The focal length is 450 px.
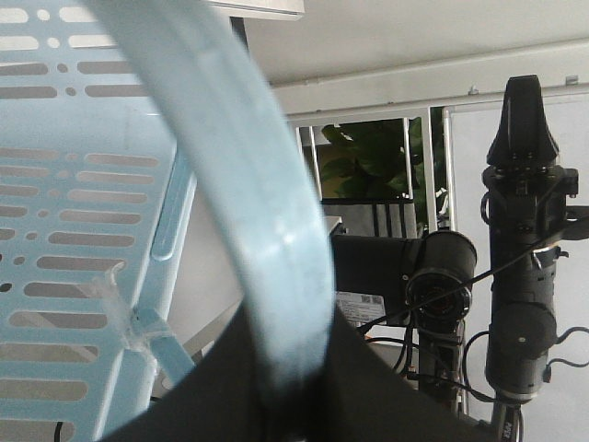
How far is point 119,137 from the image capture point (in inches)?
12.50

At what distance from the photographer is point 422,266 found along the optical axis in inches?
18.07

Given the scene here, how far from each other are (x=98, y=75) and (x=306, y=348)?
28.5 centimetres

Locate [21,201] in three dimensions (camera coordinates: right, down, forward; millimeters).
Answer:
(-169, 0, 295)

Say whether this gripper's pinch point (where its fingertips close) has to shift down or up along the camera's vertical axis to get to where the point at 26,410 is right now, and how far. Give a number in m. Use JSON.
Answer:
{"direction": "down", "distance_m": 0.061}

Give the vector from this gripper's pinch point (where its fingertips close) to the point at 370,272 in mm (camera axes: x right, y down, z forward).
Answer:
(93, 47, 370)

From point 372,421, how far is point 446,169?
1.145 m

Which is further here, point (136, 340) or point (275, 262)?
point (136, 340)

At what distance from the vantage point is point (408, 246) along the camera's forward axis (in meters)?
0.471

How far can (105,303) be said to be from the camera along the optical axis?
23.4 centimetres

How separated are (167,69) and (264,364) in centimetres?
5.0

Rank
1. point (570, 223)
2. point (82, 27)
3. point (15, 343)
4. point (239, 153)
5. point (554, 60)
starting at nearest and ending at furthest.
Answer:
point (239, 153)
point (15, 343)
point (82, 27)
point (570, 223)
point (554, 60)

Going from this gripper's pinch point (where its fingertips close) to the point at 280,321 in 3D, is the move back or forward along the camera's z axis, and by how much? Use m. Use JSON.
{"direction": "back", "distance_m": 0.045}

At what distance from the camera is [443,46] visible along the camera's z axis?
1172mm

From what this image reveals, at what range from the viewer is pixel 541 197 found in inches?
15.55

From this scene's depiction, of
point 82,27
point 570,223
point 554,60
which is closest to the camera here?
point 82,27

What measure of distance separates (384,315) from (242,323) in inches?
18.61

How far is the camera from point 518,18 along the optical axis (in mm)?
1094

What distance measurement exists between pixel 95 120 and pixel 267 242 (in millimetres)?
283

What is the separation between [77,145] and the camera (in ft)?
1.039

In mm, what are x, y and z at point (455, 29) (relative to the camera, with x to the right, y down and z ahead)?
(428, -427, 1143)

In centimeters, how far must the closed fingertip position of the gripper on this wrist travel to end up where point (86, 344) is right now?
14.8

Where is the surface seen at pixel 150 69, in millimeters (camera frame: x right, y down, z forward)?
(-19, -19, 66)

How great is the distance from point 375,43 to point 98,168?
1.056 metres

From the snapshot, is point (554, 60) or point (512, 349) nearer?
point (512, 349)

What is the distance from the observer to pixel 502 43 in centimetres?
113.1
